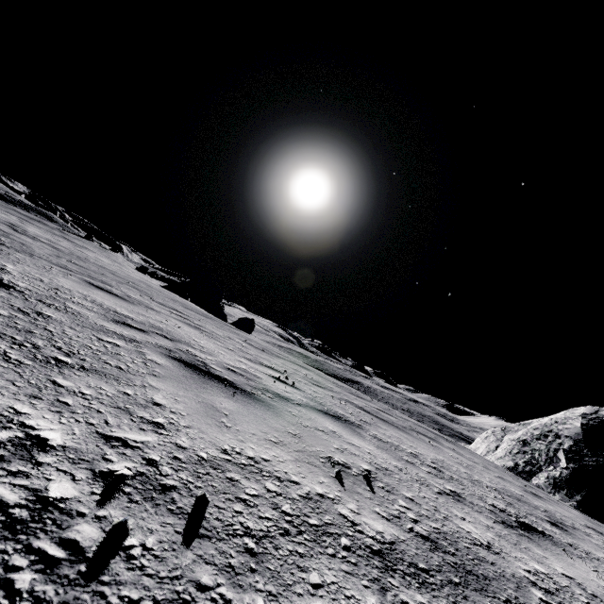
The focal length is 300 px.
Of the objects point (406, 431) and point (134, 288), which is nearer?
point (406, 431)

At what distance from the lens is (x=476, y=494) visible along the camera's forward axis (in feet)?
11.1

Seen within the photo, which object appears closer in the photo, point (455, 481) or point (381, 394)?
point (455, 481)

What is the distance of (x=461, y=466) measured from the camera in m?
4.87

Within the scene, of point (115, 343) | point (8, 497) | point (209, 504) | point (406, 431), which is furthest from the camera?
point (406, 431)

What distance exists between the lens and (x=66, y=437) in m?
1.15

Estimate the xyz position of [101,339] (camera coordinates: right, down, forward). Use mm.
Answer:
(-1708, 318, 2572)

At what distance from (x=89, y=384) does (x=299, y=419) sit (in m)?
1.82

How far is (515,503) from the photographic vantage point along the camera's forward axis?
398 centimetres

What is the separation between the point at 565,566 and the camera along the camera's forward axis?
7.60 ft

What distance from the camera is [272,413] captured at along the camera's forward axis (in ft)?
8.78

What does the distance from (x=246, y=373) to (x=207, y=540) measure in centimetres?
309

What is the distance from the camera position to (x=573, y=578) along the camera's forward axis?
7.02 feet

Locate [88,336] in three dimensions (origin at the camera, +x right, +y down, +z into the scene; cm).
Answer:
(-176, 28, 248)

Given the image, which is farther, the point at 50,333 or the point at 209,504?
the point at 50,333

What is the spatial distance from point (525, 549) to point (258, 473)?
2246 mm

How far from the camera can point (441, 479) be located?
324 centimetres

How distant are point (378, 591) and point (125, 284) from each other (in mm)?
10130

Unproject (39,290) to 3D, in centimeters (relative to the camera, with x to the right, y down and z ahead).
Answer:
(-292, -13, 335)

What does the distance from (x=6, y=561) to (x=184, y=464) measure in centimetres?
69

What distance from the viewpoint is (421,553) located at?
1483 mm

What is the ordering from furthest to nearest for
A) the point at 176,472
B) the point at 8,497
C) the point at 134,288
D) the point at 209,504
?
the point at 134,288, the point at 176,472, the point at 209,504, the point at 8,497

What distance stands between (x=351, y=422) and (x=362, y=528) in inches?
107
